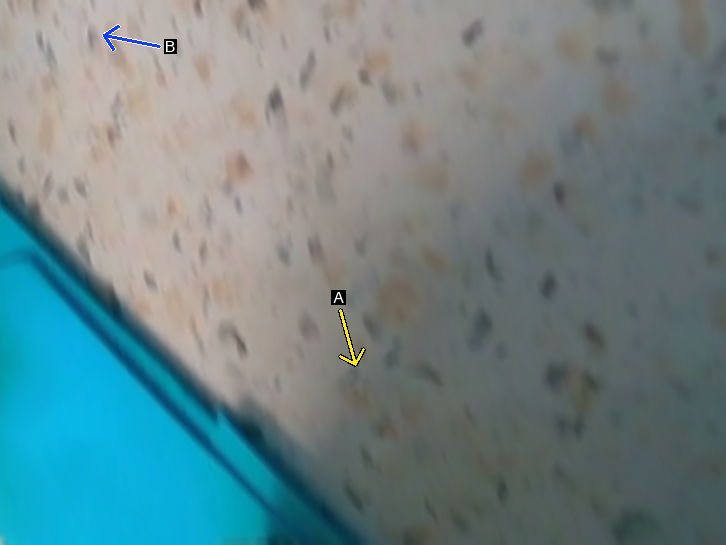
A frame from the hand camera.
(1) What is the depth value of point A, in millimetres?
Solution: 87 millimetres
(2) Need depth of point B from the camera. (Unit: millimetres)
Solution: 104 millimetres
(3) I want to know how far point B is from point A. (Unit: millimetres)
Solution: 53 millimetres
